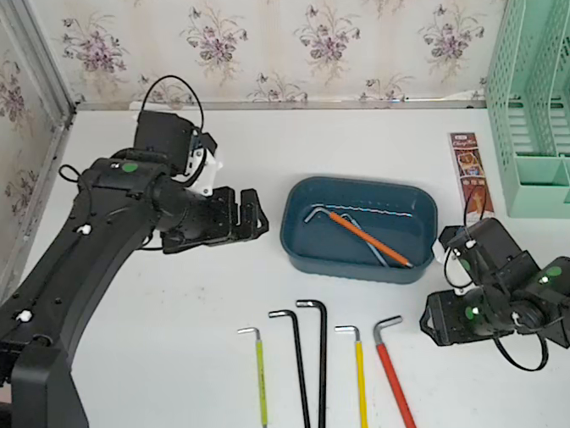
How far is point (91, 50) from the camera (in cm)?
117.3
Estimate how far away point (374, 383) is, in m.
0.880
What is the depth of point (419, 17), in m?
1.137
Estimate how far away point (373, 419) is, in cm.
84.6
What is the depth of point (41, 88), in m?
1.191
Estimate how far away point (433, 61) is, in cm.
121.6
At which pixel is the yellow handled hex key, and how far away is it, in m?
(359, 357), 0.902 m
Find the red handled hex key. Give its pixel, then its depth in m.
(404, 413), 0.848 m
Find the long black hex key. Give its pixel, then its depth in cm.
(324, 308), 94.5 cm
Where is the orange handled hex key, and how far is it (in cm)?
(334, 215), 105.0 cm
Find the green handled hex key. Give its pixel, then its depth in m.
(259, 344), 0.916 m
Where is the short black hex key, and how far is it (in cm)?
(290, 314), 94.5 cm
